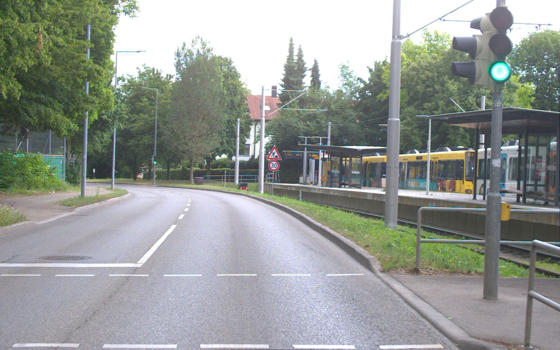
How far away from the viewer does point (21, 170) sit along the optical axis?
172 ft

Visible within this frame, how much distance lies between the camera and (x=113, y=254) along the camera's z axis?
1701 cm

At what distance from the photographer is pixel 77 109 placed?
3329cm

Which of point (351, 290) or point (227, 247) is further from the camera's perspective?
point (227, 247)

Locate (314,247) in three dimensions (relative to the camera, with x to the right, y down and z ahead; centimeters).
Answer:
(68, 143, 1882)

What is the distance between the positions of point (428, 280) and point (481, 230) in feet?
73.7

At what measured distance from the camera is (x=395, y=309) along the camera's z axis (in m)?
10.8

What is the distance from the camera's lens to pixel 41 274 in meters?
13.9

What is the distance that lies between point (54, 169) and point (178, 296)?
43.3m

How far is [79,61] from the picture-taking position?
30338mm

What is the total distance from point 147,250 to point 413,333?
367 inches

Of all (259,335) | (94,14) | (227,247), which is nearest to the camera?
(259,335)

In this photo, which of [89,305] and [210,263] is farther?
[210,263]

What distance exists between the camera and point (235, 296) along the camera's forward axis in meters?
11.7

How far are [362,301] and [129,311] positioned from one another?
2.71m

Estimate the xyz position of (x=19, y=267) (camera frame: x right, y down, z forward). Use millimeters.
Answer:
(-3788, 1395, 14647)

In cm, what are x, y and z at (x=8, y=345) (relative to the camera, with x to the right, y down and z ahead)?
(-231, 148, 855)

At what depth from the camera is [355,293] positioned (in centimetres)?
1200

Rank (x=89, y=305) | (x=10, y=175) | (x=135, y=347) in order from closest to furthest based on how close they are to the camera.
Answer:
(x=135, y=347) → (x=89, y=305) → (x=10, y=175)

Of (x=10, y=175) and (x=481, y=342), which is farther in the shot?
(x=10, y=175)

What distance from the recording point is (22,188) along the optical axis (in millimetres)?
42857

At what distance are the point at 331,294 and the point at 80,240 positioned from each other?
9.50 metres

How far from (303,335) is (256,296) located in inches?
102
